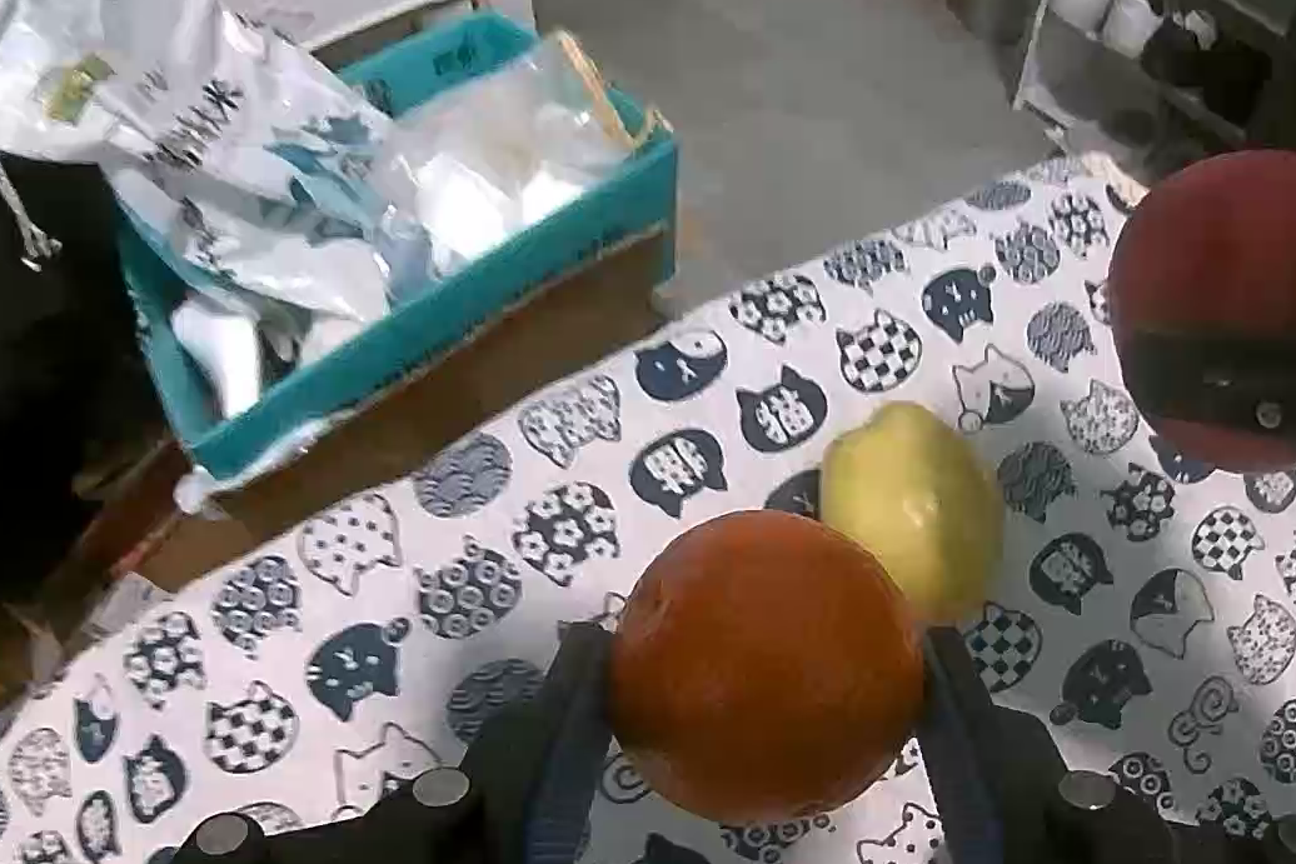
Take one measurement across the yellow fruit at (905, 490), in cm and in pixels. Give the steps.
Actual size ~ 7.4 cm
Edge pixels: (848, 431), (990, 579)
Apparent size = sqrt((990 - 848)**2 + (579 - 431)**2) = 205 px
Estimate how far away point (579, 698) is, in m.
0.094
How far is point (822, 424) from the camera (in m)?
0.326
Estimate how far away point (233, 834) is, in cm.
6.1
